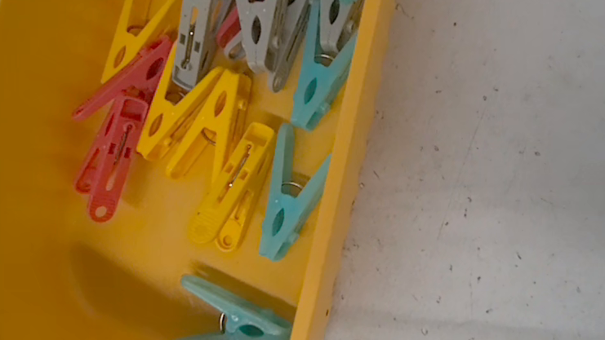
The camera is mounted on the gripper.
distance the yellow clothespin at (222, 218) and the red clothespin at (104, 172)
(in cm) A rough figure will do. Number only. 7
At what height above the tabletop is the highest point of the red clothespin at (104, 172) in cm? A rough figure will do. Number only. 2
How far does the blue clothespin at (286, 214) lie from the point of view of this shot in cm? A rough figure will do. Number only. 24
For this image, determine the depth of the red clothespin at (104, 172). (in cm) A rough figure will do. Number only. 26
